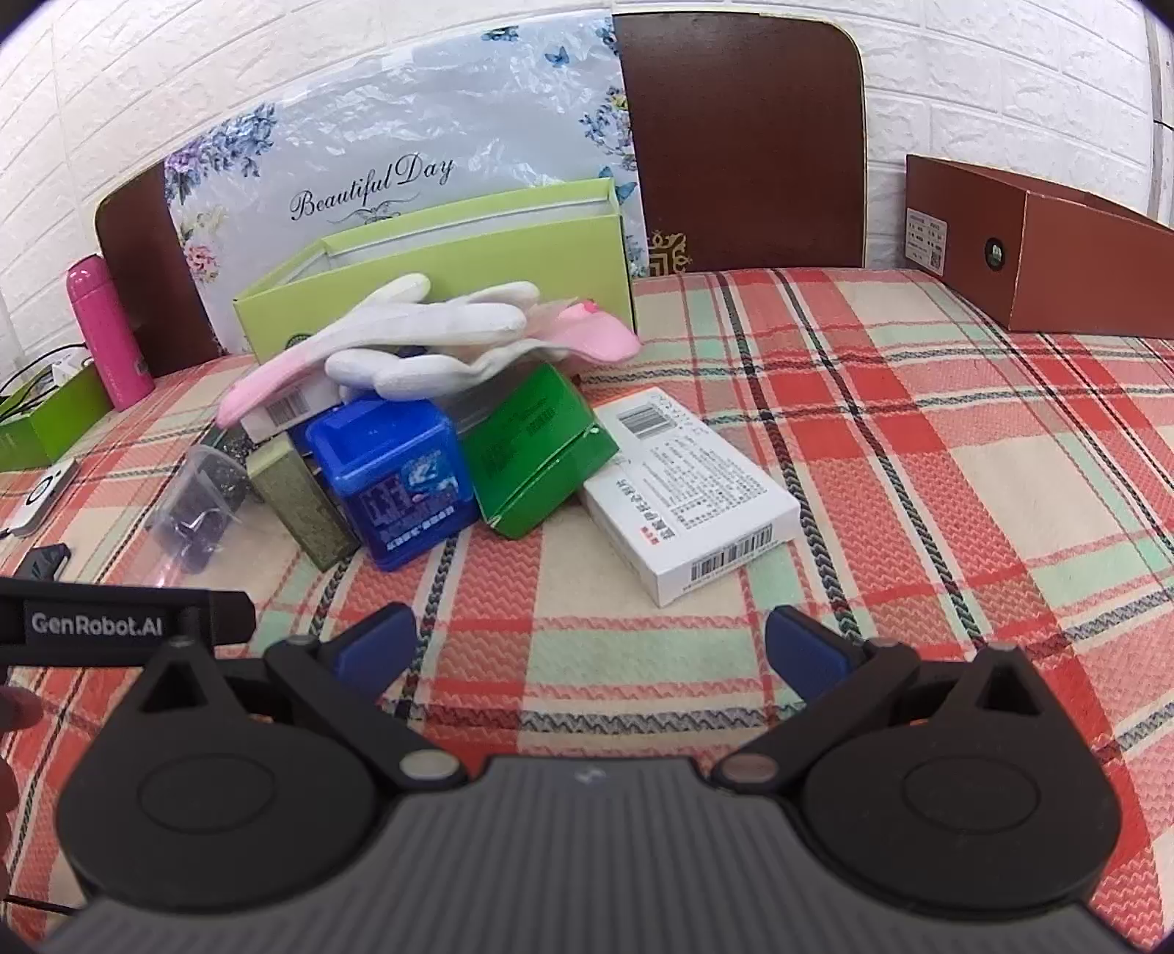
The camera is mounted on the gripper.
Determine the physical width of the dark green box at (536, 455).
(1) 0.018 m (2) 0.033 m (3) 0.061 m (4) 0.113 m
3
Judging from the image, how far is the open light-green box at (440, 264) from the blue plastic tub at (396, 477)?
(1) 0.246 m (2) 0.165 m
2
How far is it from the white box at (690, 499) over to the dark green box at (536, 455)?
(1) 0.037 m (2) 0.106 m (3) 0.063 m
3
